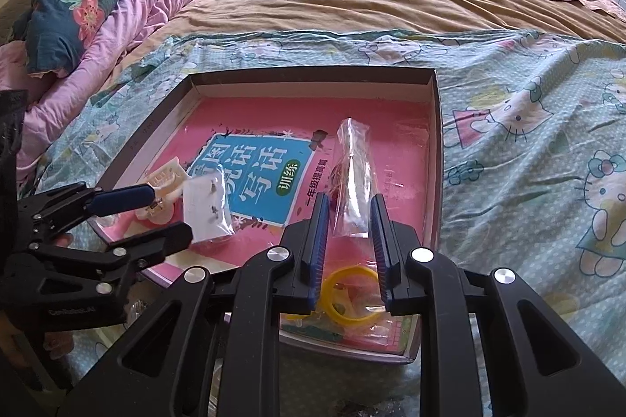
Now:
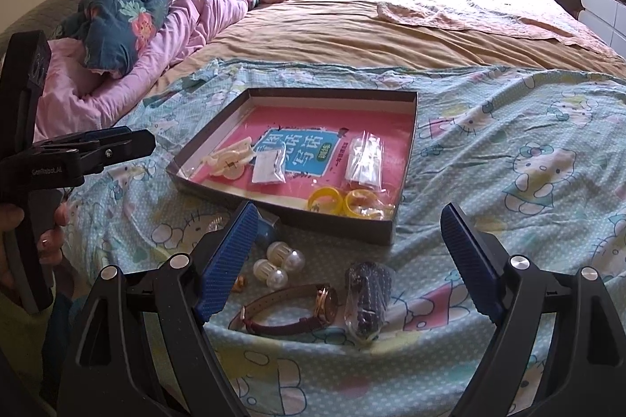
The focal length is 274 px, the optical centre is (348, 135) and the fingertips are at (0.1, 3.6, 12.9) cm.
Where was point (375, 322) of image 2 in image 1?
out of view
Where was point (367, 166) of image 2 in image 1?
[358, 206]
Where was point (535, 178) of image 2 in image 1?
[614, 216]
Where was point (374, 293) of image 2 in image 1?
out of view
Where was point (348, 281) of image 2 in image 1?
out of view
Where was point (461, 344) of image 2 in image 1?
out of view
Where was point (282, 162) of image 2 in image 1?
[224, 200]
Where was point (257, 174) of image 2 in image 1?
[188, 221]
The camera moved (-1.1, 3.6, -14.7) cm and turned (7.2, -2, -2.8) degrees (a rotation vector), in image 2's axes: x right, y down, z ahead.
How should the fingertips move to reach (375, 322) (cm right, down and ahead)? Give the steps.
In image 1: out of view, so can't triangulate
Estimated depth ~ 15.9 cm
Right of the camera ~ 1.9 cm
Down from the camera ~ 13.2 cm
Offset = (right, down, depth) - fingertips = (1.9, 13.2, 15.9) - (0.1, 3.6, 12.9) = (1.8, 9.6, 3.0) cm
Between the fingers? no
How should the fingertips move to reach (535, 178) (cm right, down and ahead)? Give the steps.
In image 1: (614, 216)
Lens distortion: too large to triangulate
Estimated depth ~ 25.5 cm
Right of the camera ~ 21.2 cm
Down from the camera ~ 4.9 cm
Offset = (right, down, depth) - fingertips = (21.2, 4.9, 25.5) - (0.1, 3.6, 12.9) = (21.1, 1.3, 12.6) cm
Between the fingers? no
